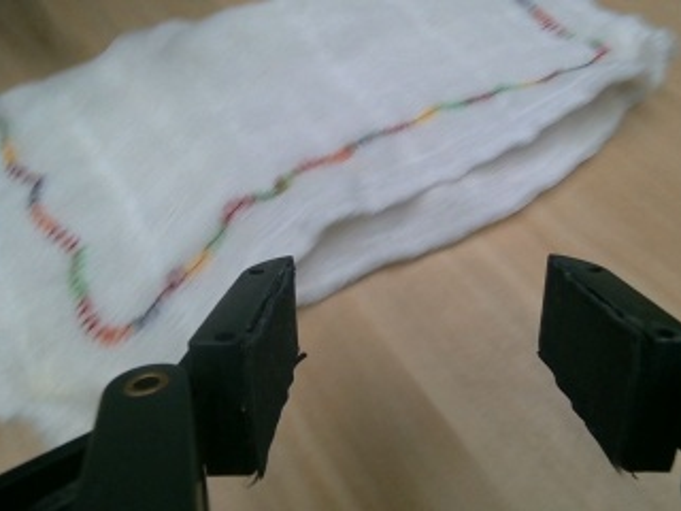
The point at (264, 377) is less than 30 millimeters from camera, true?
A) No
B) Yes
A) No
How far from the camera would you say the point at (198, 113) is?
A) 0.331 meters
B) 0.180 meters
B) 0.180 meters
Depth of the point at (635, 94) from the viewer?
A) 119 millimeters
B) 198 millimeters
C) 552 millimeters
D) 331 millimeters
B) 198 millimeters
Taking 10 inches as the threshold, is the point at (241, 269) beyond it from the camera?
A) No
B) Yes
A) No
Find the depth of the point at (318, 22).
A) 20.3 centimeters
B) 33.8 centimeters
A) 20.3 centimeters
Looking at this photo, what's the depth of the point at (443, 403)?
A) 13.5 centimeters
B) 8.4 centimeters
A) 13.5 centimeters
